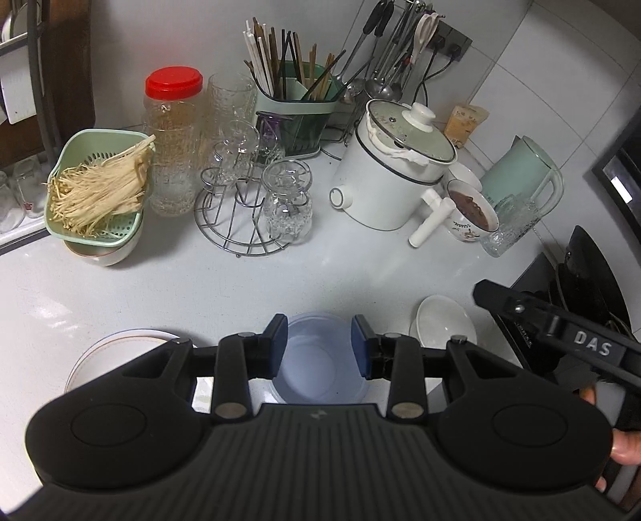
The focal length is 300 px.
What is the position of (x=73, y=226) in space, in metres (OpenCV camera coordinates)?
(-0.289, -0.029, 0.264)

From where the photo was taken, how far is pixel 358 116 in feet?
2.203

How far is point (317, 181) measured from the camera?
0.571 metres

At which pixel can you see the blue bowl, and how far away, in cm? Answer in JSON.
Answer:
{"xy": [320, 360], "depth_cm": 36.6}

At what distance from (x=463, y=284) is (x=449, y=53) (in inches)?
24.59

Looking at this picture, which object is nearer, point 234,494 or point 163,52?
point 234,494

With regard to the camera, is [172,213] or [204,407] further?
[172,213]

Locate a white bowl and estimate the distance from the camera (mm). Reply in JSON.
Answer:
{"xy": [445, 320], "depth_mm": 446}

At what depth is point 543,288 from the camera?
25.13 inches

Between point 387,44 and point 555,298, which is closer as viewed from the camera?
point 387,44

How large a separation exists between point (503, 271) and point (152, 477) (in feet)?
2.468

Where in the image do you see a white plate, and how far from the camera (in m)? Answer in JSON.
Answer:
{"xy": [116, 353], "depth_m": 0.257}

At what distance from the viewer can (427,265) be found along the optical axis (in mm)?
539

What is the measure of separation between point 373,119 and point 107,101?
1.425 ft

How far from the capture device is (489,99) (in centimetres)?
84.3

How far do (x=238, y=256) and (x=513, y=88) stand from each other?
3.297 ft

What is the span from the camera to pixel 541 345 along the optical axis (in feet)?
1.671

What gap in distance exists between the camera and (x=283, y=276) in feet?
1.386

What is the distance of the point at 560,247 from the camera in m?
0.770

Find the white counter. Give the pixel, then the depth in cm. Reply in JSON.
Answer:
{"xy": [200, 289], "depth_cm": 36.7}

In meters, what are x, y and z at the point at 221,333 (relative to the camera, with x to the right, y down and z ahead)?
(-0.120, 0.100, 0.343)
